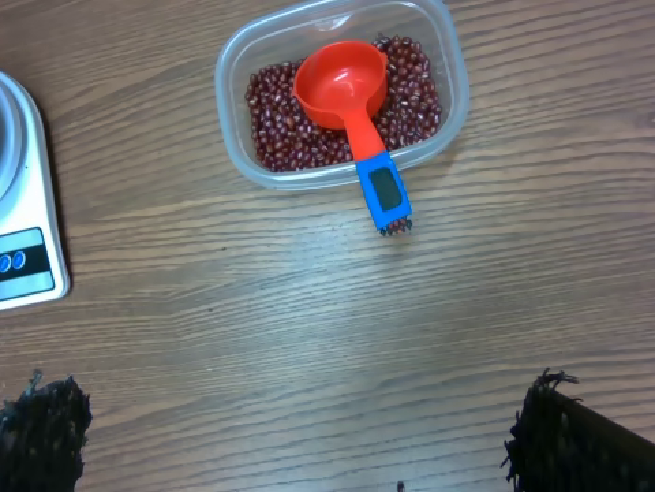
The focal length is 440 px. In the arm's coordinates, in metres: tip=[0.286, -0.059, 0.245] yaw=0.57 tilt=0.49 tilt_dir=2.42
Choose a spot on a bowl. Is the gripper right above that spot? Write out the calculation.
Bowl: at (294, 32)
Going straight down, the gripper lands at: (356, 303)
Error right in the picture ~ -0.040 m
Error up in the picture ~ 0.188 m
Picture right, in the arm's axes = (cos(yaw), sin(yaw)) = (cos(0.57), sin(0.57)) = (0.842, 0.540)
Picture up, in the arm's axes = (-sin(yaw), cos(yaw)) = (-0.540, 0.842)
Move = error right * picture right + error up * picture up = -0.040 * (0.842, 0.540) + 0.188 * (-0.540, 0.842) = (-0.135, 0.137) m
Target = tip + move = (0.286, -0.059) + (-0.135, 0.137) = (0.151, 0.078) m
Distance to move = sqrt((-0.135)**2 + 0.137**2) = 0.192 m
Lined up (within 0.02 m)? 0.192 >= 0.02, so no
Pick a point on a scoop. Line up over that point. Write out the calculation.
Scoop: at (340, 82)
Going straight down, the gripper lands at: (356, 303)
Error right in the picture ~ -0.010 m
Error up in the picture ~ 0.166 m
Picture right, in the arm's axes = (cos(yaw), sin(yaw)) = (cos(0.57), sin(0.57)) = (0.842, 0.540)
Picture up, in the arm's axes = (-sin(yaw), cos(yaw)) = (-0.540, 0.842)
Move = error right * picture right + error up * picture up = -0.010 * (0.842, 0.540) + 0.166 * (-0.540, 0.842) = (-0.098, 0.134) m
Target = tip + move = (0.286, -0.059) + (-0.098, 0.134) = (0.188, 0.075) m
Distance to move = sqrt((-0.098)**2 + 0.134**2) = 0.166 m
Lined up already (within 0.02 m)? 0.166 >= 0.02, so no
